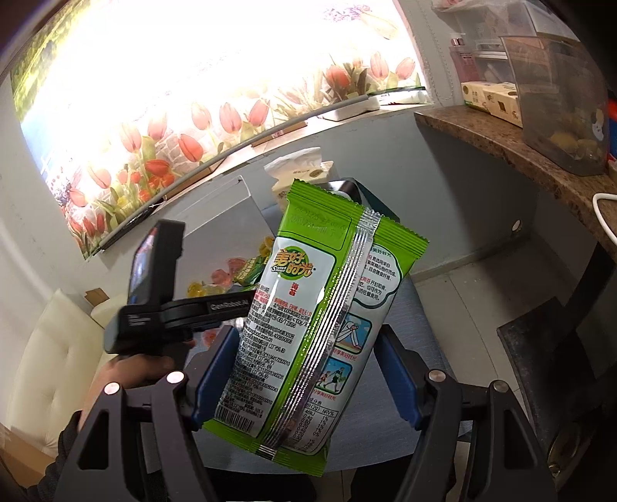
[request] Which has more distance from the camera: the spot at (x=242, y=456) or the spot at (x=326, y=228)?
[reply] spot at (x=242, y=456)
[request] How far is it from the spot at (x=242, y=456) over to the spot at (x=227, y=381) in cm? Number only.
[reply] 19.5
[request] For this image, determine the depth of the spot at (x=152, y=99). Report lengths in cm. Number only.
[reply] 44.8
